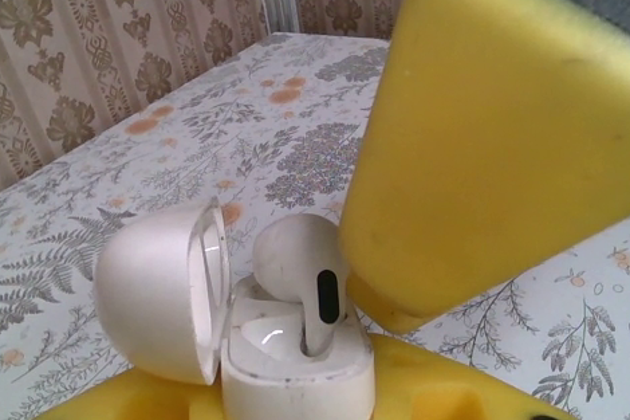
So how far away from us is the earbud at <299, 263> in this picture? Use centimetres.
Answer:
7.6 cm
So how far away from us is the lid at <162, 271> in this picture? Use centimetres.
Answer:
6.1 cm
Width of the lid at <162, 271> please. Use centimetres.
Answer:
1.9 cm
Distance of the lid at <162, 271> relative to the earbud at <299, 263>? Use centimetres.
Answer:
2.2 cm
